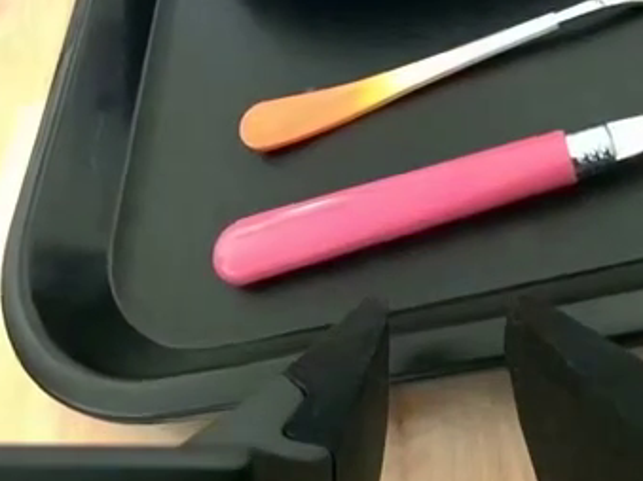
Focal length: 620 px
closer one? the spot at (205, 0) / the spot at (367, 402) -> The spot at (367, 402) is closer to the camera.
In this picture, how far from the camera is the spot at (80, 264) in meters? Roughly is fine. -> Somewhere near 0.19 metres.
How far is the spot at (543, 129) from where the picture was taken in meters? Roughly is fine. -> I'd estimate 0.14 metres.
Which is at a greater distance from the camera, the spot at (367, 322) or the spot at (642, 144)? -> The spot at (642, 144) lies farther out.
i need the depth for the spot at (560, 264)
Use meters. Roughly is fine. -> Around 0.12 metres.
